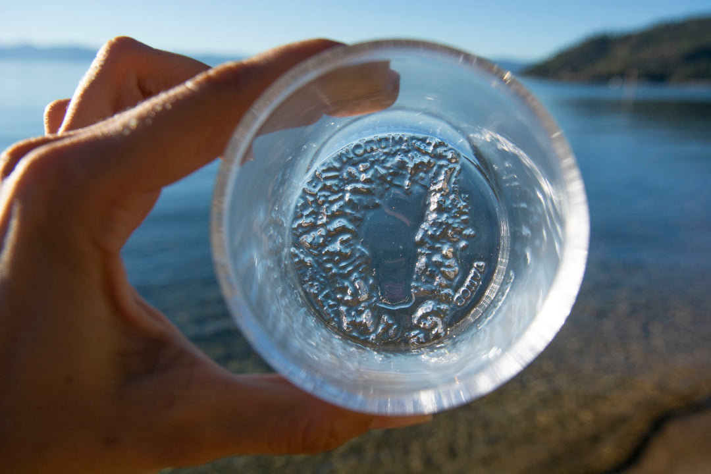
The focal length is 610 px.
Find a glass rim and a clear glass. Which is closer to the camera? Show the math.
Glass rim: pixel (500, 363), depth ~ 12.3 cm
Clear glass: pixel (399, 228), depth ~ 16.6 cm
Depths: 12.3 < 16.6
Answer: glass rim
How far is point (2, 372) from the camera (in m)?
0.125
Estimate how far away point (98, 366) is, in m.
0.131
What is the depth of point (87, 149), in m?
0.127
